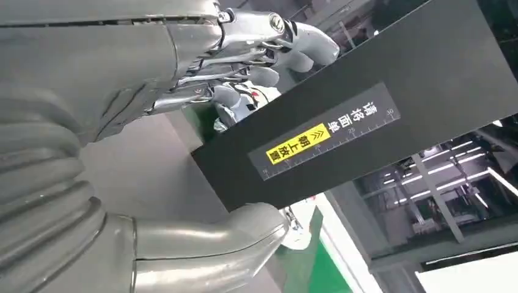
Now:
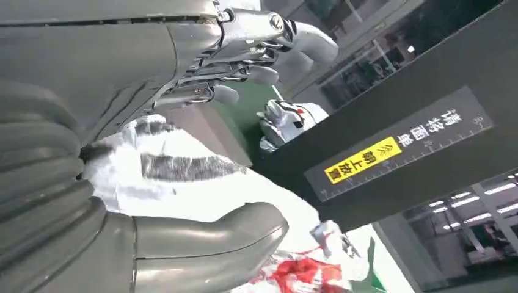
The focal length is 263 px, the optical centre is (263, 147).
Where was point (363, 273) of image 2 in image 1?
[305, 242]
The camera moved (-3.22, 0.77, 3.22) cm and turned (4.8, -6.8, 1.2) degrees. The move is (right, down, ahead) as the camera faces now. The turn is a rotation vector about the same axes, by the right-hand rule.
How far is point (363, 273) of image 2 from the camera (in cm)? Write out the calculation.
In image 1: (305, 242)
Lens distortion: small
With the camera's turn undone = (305, 242) rotated by (-4.8, 6.8, -1.2) degrees = (342, 270)
Disparity in x = 342 - 363 = -21 px
Pixels from centre = 342 - 263 = 79 px
Depth = (focal length × move right - pixels from centre × move ahead) / disparity = (263 × (-3.22) - 79 × 3.22) / (-21) = (-846.86 - 254.38) / (-21) = -1101.24 / (-21) = 52.4 cm
